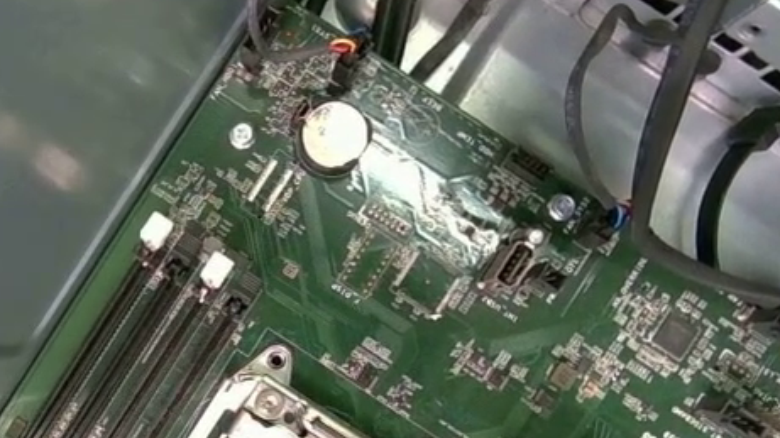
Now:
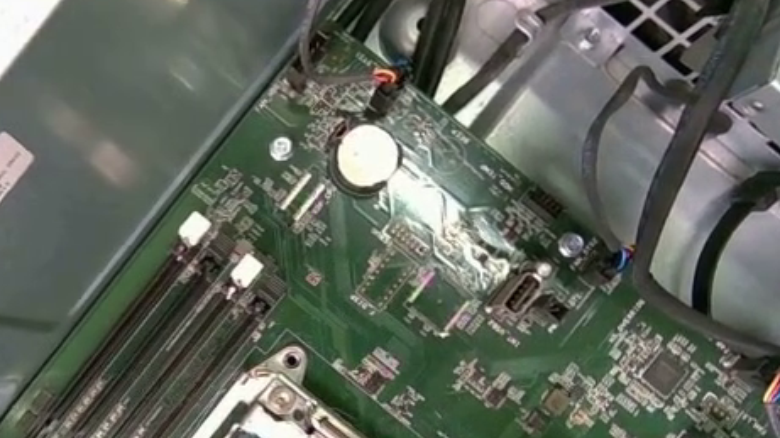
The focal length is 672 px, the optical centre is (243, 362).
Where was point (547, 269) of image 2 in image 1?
[539, 236]
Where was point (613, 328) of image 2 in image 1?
[616, 292]
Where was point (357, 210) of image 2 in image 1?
[330, 193]
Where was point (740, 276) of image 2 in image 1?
[746, 222]
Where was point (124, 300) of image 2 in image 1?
[91, 314]
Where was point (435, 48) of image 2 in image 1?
[396, 12]
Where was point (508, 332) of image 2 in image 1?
[504, 307]
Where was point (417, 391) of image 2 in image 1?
[413, 380]
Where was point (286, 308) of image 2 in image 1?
[265, 305]
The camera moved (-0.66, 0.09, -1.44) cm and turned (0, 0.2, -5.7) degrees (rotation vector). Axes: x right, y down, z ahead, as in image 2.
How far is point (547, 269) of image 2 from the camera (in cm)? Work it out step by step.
In image 1: (539, 236)
Lens distortion: small
Without the rotation = (539, 236) rotated by (0, -0.2, 5.7) degrees = (547, 266)
Disparity in y = 266 - 269 = -3 px, too small to triangulate
Depth by eye ≈ 20.9 cm
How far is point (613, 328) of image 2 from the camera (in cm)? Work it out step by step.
In image 1: (616, 292)
Lens distortion: small
Without the rotation = (616, 292) rotated by (0, -0.2, 5.7) degrees = (618, 329)
Disparity in x = 618 - 613 = 5 px, too small to triangulate
Depth by eye ≈ 22.1 cm
